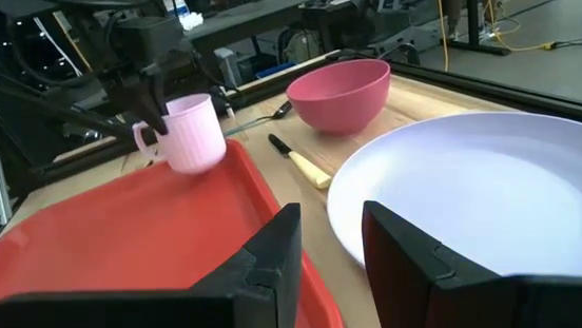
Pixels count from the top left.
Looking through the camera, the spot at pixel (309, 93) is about 0.54 m away.
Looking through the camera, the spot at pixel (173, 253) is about 0.38 m away.
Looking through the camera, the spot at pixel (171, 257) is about 0.37 m away.
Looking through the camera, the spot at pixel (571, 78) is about 2.20 m away.
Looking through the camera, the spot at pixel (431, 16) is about 3.30 m away.
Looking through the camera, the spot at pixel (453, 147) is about 0.38 m away.
